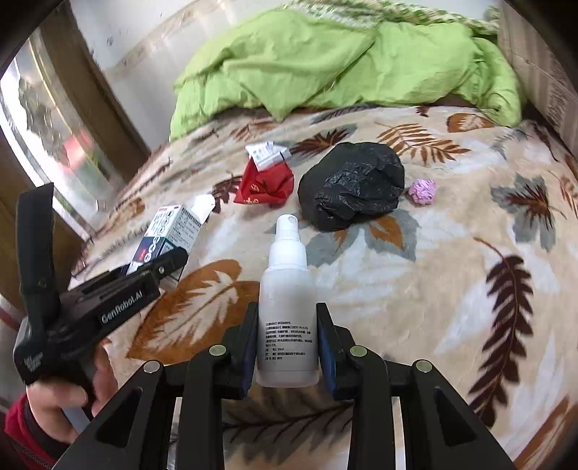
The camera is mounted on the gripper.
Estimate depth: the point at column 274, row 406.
roughly 0.128 metres
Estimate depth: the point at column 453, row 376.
roughly 0.099 metres
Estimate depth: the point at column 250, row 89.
roughly 0.407 metres
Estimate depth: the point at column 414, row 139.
roughly 0.277 metres
